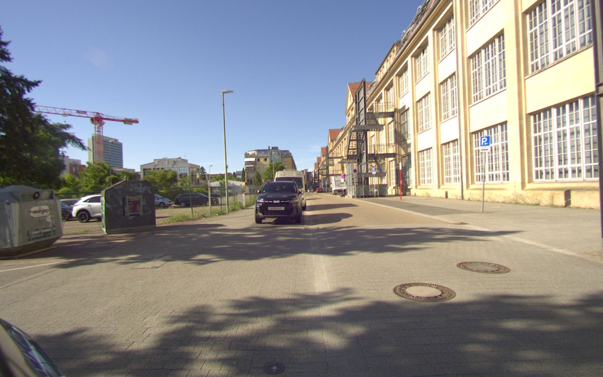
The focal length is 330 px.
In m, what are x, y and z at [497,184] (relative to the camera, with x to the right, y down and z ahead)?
(12.03, -0.27, 20.70)

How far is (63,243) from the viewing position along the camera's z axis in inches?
378

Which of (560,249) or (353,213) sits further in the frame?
(353,213)

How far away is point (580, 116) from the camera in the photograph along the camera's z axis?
570 inches

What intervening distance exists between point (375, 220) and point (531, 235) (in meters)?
5.16

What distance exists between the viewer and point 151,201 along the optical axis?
12003 mm

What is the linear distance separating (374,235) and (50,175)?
44.9 m

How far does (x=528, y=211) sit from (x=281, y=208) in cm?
1005

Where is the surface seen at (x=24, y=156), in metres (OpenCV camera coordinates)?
(-34.35, -3.81, 40.65)

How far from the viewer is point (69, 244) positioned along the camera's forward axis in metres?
9.18

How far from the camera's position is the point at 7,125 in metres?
33.7

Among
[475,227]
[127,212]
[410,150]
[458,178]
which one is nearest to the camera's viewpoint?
[475,227]

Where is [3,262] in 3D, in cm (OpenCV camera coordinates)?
(-646, 156, 714)

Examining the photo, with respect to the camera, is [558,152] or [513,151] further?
[513,151]

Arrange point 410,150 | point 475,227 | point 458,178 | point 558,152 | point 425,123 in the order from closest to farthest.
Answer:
1. point 475,227
2. point 558,152
3. point 458,178
4. point 425,123
5. point 410,150

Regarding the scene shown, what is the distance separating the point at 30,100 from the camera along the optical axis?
37.4 meters

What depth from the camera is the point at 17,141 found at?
113ft

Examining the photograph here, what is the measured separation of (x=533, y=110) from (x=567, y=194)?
485 cm

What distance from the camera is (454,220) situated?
1218 cm

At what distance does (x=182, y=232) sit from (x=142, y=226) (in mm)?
2024

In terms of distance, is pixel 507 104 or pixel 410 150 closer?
pixel 507 104

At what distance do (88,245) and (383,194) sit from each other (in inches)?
1256

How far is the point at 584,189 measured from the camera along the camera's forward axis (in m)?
14.0
